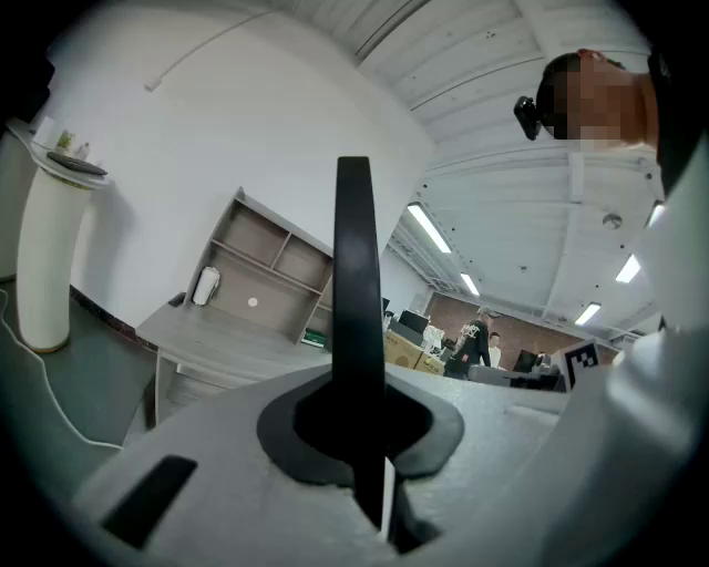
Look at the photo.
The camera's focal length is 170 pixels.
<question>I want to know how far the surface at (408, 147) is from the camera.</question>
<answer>approximately 119.1 cm</answer>
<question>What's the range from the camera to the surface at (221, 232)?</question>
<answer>approximately 67.5 cm</answer>
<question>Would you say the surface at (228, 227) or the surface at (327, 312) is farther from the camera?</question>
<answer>the surface at (327, 312)</answer>
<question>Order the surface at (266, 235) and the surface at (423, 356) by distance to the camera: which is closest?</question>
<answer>the surface at (266, 235)</answer>
